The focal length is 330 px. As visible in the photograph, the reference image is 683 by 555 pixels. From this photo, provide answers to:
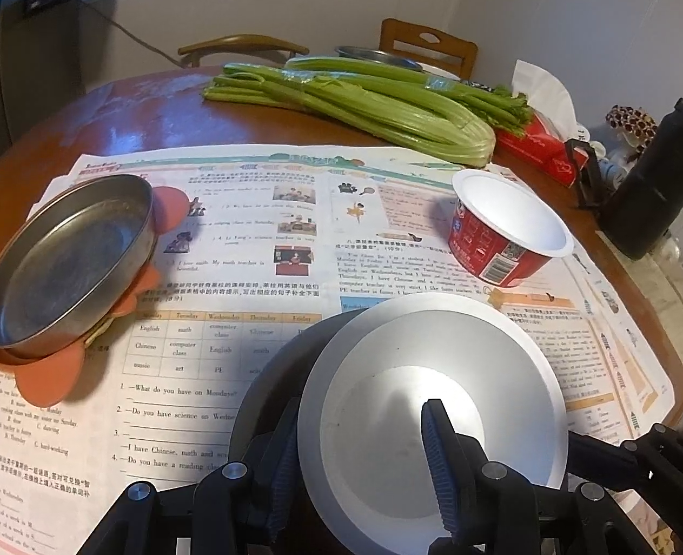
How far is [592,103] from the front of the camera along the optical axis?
66.6cm

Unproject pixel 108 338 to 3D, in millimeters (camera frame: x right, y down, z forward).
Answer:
(-135, 30, 156)

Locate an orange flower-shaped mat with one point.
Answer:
(52, 378)

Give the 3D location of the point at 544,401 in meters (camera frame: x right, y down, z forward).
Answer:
(0.084, 0.050, 0.113)

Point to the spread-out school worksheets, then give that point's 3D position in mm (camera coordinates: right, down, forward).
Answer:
[246, 232], at (-67, -33, 229)

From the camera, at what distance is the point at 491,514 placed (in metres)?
0.057

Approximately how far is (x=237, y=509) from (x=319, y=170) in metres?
0.282

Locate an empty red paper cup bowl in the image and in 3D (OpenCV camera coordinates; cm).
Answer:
(506, 237), at (10.3, -2.8, 19.2)

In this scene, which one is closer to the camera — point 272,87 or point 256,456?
point 256,456

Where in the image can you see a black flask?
(663, 178)

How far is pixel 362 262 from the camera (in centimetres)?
22.6

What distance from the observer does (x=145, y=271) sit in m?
0.155

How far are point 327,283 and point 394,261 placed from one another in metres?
0.053

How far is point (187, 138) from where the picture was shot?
1.048 ft

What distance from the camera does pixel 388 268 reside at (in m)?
0.227

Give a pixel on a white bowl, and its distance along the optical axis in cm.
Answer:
(430, 383), 14.5 cm

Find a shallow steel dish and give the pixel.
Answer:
[68, 264]

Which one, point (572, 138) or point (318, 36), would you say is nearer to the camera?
point (572, 138)

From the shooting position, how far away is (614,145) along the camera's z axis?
60.8 centimetres

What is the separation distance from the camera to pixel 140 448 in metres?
0.123

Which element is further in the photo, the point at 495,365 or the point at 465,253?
the point at 465,253

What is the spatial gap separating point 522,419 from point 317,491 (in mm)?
95

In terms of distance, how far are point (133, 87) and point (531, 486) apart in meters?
0.718
